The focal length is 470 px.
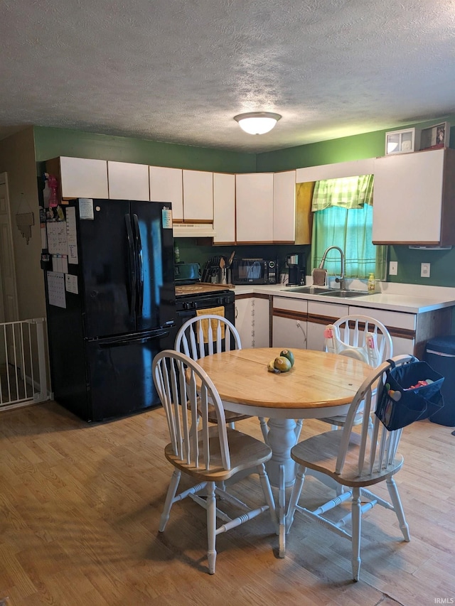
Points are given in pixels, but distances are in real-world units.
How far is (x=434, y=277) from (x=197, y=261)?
7.92 feet

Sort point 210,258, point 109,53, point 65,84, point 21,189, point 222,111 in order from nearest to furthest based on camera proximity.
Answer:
point 109,53
point 65,84
point 222,111
point 21,189
point 210,258

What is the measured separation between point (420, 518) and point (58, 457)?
2.23m

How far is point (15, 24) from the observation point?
2.02 metres

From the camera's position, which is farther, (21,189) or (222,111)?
(21,189)

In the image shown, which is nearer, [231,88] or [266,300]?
[231,88]

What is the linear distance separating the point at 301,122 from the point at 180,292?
181cm

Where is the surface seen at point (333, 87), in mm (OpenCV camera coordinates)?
(670, -1368, 2969)

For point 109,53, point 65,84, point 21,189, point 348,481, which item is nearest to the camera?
point 348,481

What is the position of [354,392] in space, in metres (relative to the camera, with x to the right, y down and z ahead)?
(0.58, 0.41, 2.15)

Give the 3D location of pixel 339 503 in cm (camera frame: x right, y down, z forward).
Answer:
(54, 97, 226)

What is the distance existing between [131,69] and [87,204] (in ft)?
3.67

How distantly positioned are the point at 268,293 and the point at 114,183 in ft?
5.85

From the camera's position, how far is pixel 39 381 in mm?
4285

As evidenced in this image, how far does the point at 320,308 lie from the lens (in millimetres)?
4176

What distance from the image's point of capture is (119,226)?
3.58 m

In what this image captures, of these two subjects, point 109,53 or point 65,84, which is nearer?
point 109,53

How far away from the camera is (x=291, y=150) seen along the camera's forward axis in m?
5.12

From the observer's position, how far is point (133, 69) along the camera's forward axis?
2.58 meters

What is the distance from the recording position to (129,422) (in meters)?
3.70

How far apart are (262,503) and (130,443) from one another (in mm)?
1169

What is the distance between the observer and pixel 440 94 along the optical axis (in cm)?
315

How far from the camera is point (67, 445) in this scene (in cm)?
330
